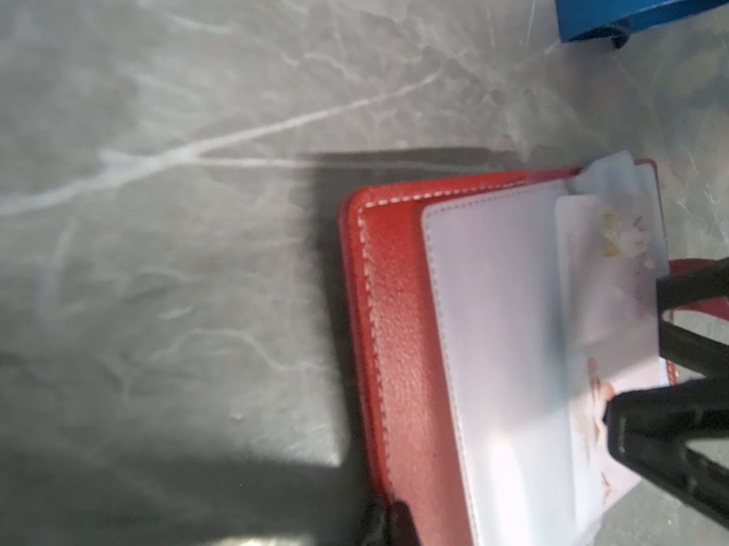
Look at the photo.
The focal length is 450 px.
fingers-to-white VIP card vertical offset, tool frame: 3.2cm up
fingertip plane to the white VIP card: 6.7cm
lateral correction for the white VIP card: Right
